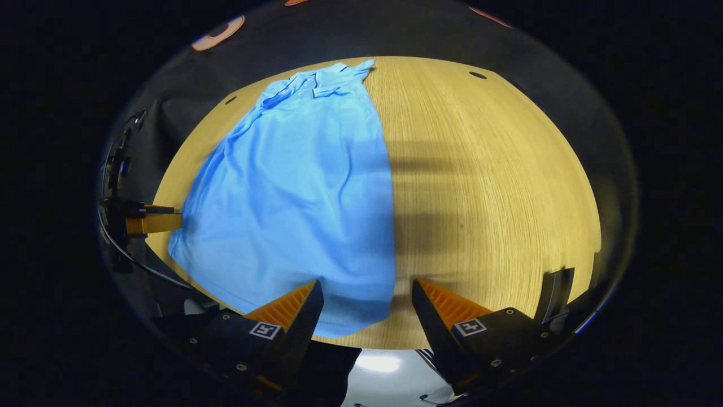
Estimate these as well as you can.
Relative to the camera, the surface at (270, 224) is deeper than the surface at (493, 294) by 2 inches.
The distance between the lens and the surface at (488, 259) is 5 inches.
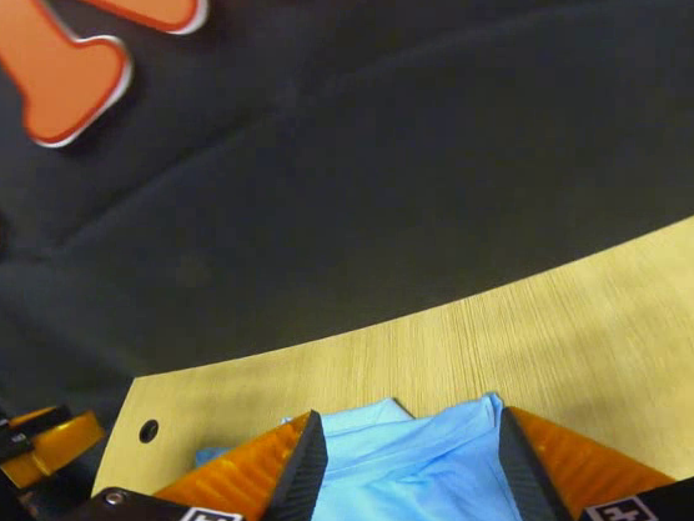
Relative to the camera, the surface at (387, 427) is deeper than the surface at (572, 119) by 4 inches.
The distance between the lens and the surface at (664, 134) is 9 inches.
